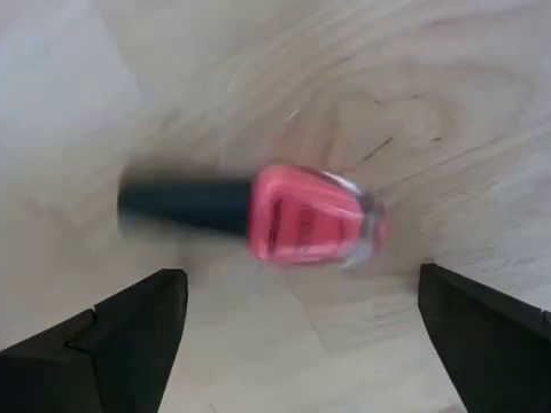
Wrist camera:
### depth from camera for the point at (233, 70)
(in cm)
~8.3 cm.

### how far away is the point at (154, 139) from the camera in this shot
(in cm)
~8.9 cm.

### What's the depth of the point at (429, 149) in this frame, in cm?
~8.5 cm.

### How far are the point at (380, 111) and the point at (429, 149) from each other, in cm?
~1.4 cm.

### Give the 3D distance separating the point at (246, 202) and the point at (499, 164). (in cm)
~5.9 cm.

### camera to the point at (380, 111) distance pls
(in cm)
~8.3 cm.

